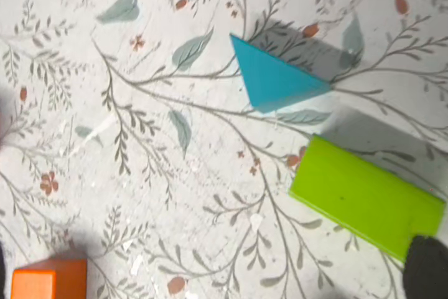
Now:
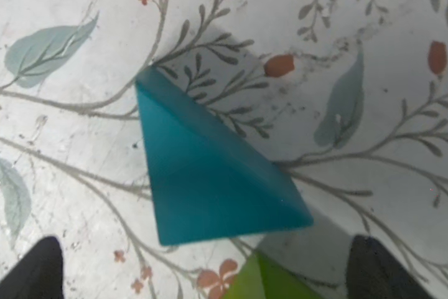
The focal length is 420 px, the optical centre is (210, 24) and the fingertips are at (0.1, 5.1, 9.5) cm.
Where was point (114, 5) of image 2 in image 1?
[220, 21]
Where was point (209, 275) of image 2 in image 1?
[293, 157]
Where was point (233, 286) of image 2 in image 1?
[307, 159]
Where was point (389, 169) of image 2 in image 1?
[389, 74]
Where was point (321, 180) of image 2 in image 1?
[348, 89]
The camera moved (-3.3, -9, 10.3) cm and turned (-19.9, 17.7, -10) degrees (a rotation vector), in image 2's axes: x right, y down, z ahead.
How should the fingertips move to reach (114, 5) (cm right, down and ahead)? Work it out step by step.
In image 1: (220, 21)
Lens distortion: small
With the camera's turn undone = (220, 21) rotated by (19.9, -17.7, 10) degrees = (97, -146)
Disparity in y = -146 - 5 = -151 px
Pixels from centre = -146 - 24 = -170 px
Depth = (focal length * move down - pixels from centre * move ahead) / disparity = (420 * (-9) - (-170) * 10.3) / (-151) = (-3780 - (-1751)) / (-151) = -2029 / (-151) = 13.4 cm
Right of the camera = (x - centre x) * depth / focal length = (114 - 210) * 13.4 / 420 = -3.1 cm
Down from the camera = (y - centre y) * depth / focal length = (5 - 24) * 13.4 / 420 = -0.6 cm
From the fingertips = (right, down, depth) - fingertips = (-3.1, -0.6, 13.4) - (0.1, 5.1, 9.5) = (-3.2, -5.7, 3.9) cm
Between the fingers? no
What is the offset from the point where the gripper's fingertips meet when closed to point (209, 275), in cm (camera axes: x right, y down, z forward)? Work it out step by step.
In image 1: (293, 157)
Lens distortion: small
With the camera's turn undone = (293, 157) rotated by (19.9, -17.7, 10) degrees = (150, 7)
Disparity in y = 7 - 275 = -268 px
Pixels from centre = 7 - 24 = -17 px
Depth = (focal length * move down - pixels from centre * move ahead) / disparity = (420 * (-9) - (-17) * 10.3) / (-268) = (-3780 - (-175.1)) / (-268) = -3604.9 / (-268) = 13.5 cm
Right of the camera ~ 0.0 cm
Down from the camera ~ 7.6 cm
From the fingertips = (right, down, depth) - fingertips = (0.0, 7.6, 13.5) - (0.1, 5.1, 9.5) = (-0.1, 2.5, 4.0) cm
Between the fingers? no
